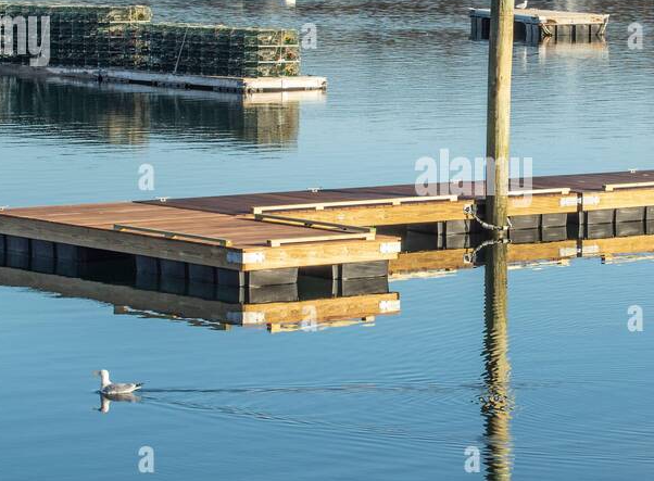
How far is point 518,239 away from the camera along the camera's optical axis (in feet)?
95.5

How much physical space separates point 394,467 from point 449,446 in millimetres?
833

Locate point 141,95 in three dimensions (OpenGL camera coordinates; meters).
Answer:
(-4.05, 3.20, -48.12)

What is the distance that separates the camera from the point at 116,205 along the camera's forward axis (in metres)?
27.8

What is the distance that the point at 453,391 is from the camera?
21.5 m

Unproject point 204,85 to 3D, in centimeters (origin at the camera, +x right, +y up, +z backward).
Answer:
(-267, 340, -4793)

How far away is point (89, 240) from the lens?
2587 cm

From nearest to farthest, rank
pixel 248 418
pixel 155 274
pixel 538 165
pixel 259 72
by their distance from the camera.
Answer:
pixel 248 418, pixel 155 274, pixel 538 165, pixel 259 72

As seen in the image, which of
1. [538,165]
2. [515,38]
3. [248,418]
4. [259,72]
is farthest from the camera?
[515,38]

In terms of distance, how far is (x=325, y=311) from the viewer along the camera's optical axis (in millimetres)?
24577

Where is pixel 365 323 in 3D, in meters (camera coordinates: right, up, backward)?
(0.43, -0.92, -24.34)

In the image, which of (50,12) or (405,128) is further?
(50,12)

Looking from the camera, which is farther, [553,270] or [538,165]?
[538,165]

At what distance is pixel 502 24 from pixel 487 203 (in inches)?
96.4

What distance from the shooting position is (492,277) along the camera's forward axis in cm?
2721

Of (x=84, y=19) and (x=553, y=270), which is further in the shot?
(x=84, y=19)

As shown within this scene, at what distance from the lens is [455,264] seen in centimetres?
2780

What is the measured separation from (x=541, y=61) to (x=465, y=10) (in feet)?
64.5

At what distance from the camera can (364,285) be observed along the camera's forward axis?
83.4 feet

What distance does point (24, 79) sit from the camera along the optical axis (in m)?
52.1

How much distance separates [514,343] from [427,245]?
202 inches

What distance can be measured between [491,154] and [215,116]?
16.3m

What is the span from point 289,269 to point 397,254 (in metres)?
2.19
